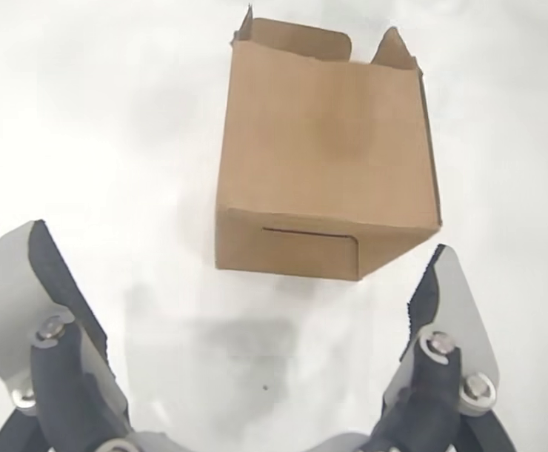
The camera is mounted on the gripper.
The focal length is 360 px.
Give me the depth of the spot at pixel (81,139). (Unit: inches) About 8.4 in
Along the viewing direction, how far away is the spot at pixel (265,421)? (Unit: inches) About 6.7 in
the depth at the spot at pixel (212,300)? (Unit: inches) About 7.4 in
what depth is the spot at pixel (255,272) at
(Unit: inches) About 7.8 in
